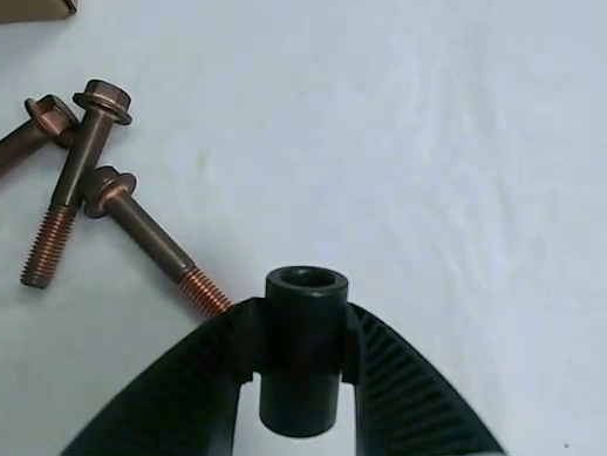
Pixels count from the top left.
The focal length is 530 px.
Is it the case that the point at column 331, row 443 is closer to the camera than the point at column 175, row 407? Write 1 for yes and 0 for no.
0
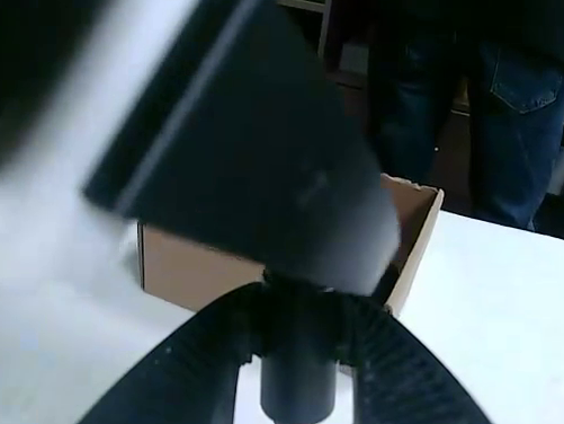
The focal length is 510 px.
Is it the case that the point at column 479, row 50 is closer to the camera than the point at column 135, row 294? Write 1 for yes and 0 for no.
0
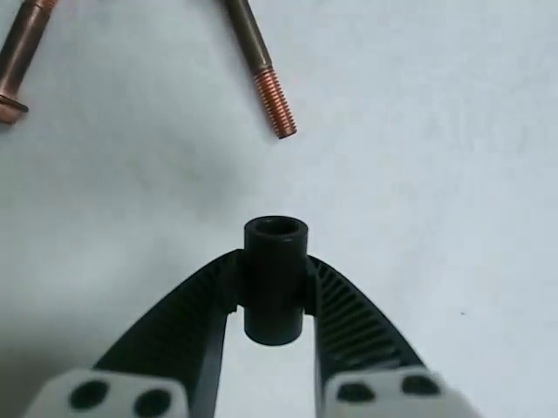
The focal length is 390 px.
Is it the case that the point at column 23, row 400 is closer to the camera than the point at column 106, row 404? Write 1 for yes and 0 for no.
0
